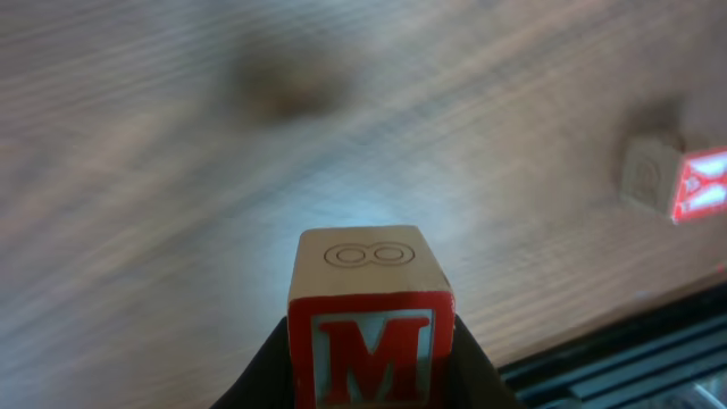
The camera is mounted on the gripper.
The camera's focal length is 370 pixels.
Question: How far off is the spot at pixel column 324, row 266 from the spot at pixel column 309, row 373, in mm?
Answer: about 21 mm

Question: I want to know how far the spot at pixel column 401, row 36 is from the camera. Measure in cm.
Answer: about 13.6 cm

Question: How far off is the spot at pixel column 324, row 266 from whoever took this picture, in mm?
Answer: about 80 mm

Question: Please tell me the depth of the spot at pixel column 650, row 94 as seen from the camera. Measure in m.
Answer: about 0.163 m

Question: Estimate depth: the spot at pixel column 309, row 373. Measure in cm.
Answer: about 7.0 cm

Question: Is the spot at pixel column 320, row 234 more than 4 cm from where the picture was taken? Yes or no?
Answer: yes

